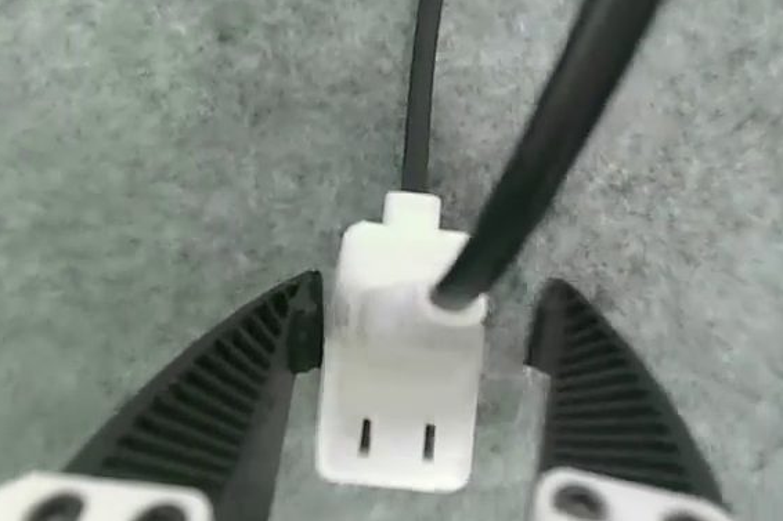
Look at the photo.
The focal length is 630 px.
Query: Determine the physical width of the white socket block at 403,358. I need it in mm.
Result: 31 mm
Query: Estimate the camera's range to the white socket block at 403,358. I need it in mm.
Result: 121 mm
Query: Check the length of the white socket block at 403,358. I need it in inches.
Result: 2.3 in
